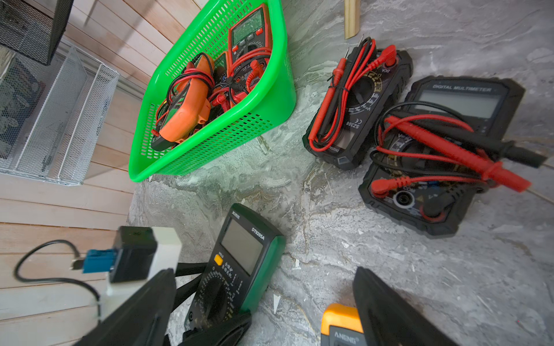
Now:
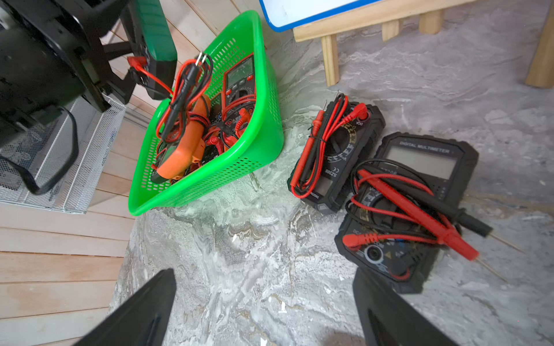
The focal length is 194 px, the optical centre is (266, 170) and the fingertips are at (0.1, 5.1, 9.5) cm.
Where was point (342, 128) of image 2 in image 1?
[365, 78]
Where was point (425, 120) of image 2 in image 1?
[457, 66]
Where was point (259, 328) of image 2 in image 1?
[272, 286]
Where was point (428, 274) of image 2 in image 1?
[464, 214]
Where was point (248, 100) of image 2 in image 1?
[259, 54]
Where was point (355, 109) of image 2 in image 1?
[382, 55]
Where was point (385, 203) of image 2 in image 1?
[416, 149]
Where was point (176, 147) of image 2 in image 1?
[179, 107]
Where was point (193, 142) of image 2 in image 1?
[199, 100]
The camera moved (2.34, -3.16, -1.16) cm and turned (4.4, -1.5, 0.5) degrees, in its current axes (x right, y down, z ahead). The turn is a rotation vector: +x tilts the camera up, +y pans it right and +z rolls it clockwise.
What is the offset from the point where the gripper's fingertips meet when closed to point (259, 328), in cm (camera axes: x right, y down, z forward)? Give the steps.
Match in image 1: (272, 286)
Lens distortion: small, but non-square pixels can throw off triangulation
Depth ≈ 23.9 cm
Right of the camera ≈ -0.8 cm
Down from the camera ≈ 18.2 cm
Offset = (right, down, depth) − fingertips = (-0.8, 18.2, 23.9) − (0.1, 5.1, 9.5) = (-0.9, 13.1, 14.4) cm
Between the fingers? no
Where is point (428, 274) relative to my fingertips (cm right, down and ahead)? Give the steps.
Match in image 1: (464, 214)
Lens distortion: small
Corrected for the turn = (464, 214) rotated by (-4.4, 1.5, -0.5) degrees = (479, 230)
Shift in x = 479 − 428 = 51 px
Pixels from centre = 479 − 266 = 213 px
Depth = (focal length × move right − pixels from centre × move ahead) ÷ shift = (194 × 2.34 − 213 × (-1.16)) ÷ 51 = (453.96 − (-247.08)) ÷ 51 = 701.04 ÷ 51 = 13.7 cm
Right of the camera ≈ 11.5 cm
Down from the camera ≈ 6.9 cm
Offset = (right, down, depth) − fingertips = (11.5, 6.9, 13.7) − (0.1, 5.1, 9.5) = (11.4, 1.8, 4.2) cm
Between the fingers? no
